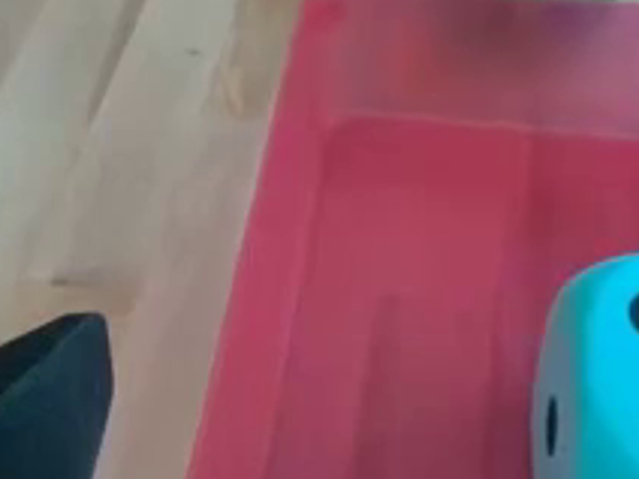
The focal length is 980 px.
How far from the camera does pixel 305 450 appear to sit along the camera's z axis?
329 mm

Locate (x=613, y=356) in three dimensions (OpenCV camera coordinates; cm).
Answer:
(7.8, 3.1, 25.5)

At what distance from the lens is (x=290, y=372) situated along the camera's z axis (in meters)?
0.348

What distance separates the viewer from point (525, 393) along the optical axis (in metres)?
0.340

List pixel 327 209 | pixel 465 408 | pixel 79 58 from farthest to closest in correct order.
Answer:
pixel 79 58
pixel 327 209
pixel 465 408

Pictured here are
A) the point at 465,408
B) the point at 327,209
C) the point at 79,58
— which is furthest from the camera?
the point at 79,58

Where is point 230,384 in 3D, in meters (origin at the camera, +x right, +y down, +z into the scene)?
(-0.030, 0.049, 0.343)

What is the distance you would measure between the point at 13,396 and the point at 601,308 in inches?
8.08

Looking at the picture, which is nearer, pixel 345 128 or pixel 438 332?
pixel 438 332

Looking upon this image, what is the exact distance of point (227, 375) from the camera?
33.7 centimetres

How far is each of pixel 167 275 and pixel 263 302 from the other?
3.8cm

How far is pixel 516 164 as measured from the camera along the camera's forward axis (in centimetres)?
40.3

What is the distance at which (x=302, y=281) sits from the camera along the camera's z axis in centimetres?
37.2

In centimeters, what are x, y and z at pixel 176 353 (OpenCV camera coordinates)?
(-4.9, 4.0, 35.3)

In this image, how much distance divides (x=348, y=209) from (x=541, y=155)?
86 mm

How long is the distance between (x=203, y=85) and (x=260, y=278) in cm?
10.9

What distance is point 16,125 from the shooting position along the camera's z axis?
42.2cm

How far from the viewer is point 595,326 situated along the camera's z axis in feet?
0.860

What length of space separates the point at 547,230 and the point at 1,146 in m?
0.225

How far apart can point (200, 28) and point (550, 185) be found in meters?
0.179

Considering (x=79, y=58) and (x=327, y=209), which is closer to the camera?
(x=327, y=209)

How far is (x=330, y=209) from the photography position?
391 millimetres

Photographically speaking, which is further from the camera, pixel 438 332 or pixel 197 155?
pixel 197 155
